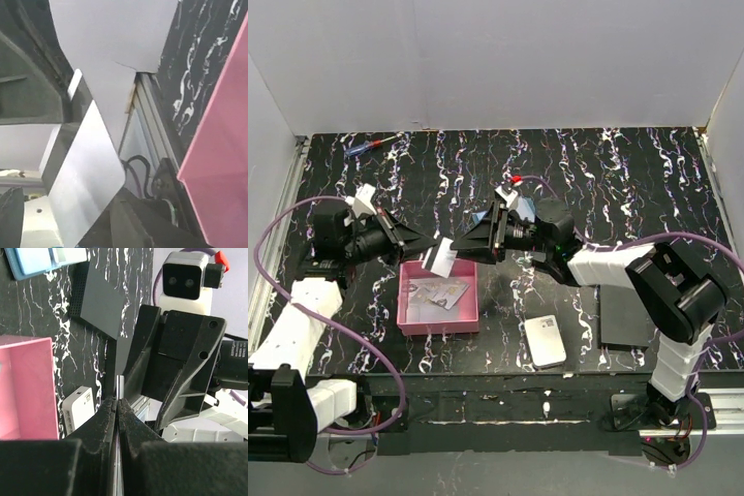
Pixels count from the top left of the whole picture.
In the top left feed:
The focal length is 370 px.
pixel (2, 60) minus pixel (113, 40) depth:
-458 mm
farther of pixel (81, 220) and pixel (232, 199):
pixel (232, 199)
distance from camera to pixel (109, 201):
139 mm
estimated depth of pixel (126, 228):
98 mm
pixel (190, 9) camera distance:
530 mm
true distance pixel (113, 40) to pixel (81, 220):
533 mm
